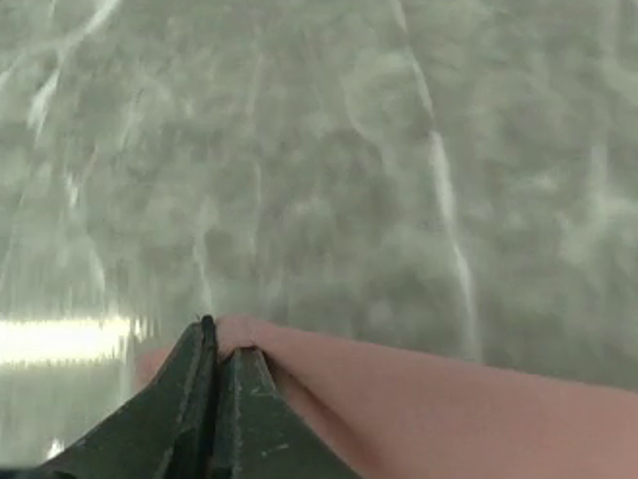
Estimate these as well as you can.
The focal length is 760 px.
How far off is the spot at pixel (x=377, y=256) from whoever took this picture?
The spot at pixel (x=377, y=256) sits about 269 mm away.
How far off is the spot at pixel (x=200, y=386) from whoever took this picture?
The spot at pixel (x=200, y=386) sits about 109 mm away.
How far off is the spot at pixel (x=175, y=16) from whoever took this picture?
The spot at pixel (x=175, y=16) sits about 268 mm away.
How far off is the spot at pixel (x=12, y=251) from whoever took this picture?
The spot at pixel (x=12, y=251) sits about 244 mm away.
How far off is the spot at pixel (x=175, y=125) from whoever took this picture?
The spot at pixel (x=175, y=125) sits about 261 mm away.
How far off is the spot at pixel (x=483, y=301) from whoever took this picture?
The spot at pixel (x=483, y=301) sits about 274 mm away.
